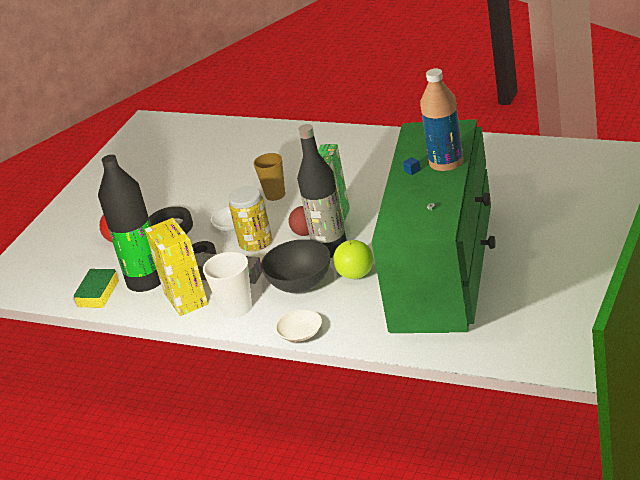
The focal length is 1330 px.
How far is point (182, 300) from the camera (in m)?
2.73
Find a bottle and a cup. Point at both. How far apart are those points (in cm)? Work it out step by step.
Bottle: at (441, 124), depth ≈ 256.4 cm
Cup: at (229, 283), depth ≈ 264.9 cm
Difference in the image plane ≈ 51.7 cm
Depth difference = 264.9 − 256.4 = 8.5 cm
Straight-line distance = √(difference in the image plane² + depth difference²) = √(51.7² + 8.5²) = 52.4 cm
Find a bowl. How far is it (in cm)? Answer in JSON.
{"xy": [296, 265], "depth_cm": 280.5}
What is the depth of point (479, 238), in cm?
266.6
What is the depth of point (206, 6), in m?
5.79
